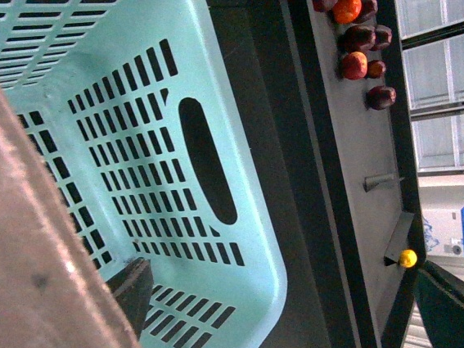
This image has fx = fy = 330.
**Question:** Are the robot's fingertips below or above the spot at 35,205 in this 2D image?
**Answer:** Below

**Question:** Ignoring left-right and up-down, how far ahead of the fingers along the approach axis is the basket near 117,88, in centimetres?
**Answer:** 20.8 centimetres

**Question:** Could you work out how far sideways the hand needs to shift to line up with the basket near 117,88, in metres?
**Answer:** Left 0.123 metres

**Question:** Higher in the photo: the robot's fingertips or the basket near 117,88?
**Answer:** The basket near 117,88

